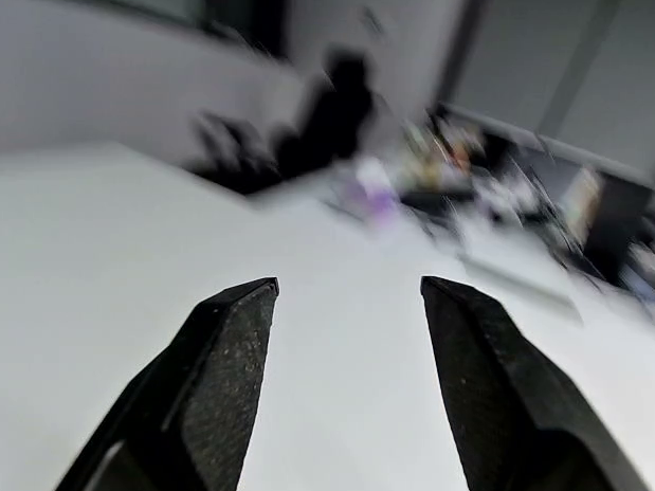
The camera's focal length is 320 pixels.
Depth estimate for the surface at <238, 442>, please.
about 6.9 centimetres
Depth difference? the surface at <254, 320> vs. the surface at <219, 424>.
about 2.0 centimetres
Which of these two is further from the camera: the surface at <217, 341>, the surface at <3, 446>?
the surface at <3, 446>
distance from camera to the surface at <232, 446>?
about 6.6 centimetres
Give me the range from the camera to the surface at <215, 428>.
about 5.9 centimetres
